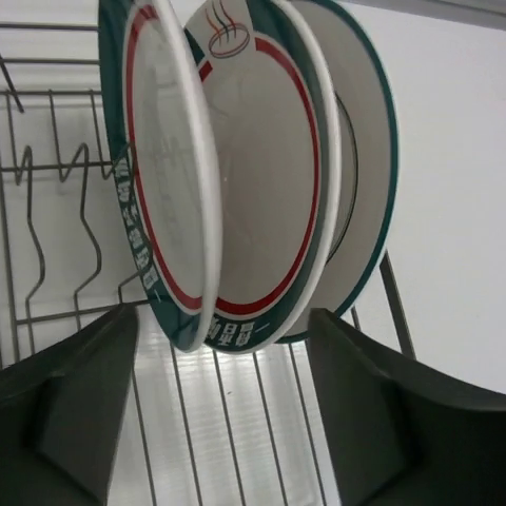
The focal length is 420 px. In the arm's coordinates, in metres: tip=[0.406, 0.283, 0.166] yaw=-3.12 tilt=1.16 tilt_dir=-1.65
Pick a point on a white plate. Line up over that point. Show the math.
White plate: pixel (361, 81)
Going straight down, the gripper lands at: (165, 352)
Error right in the picture ~ 0.060 m
Error up in the picture ~ 0.105 m
Picture right, in the arm's axes = (cos(yaw), sin(yaw)) = (cos(-3.12), sin(-3.12)) = (-1.000, -0.022)
Picture up, in the arm's axes = (-sin(yaw), cos(yaw)) = (0.022, -1.000)
Move = error right * picture right + error up * picture up = 0.060 * (-1.000, -0.022) + 0.105 * (0.022, -1.000) = (-0.058, -0.106) m
Goal = tip + move = (0.406, 0.283) + (-0.058, -0.106) = (0.348, 0.177) m
Length of the move = sqrt((-0.058)**2 + (-0.106)**2) = 0.121 m
Lined up before the move (within 0.02 m)? 0.121 >= 0.02, so no
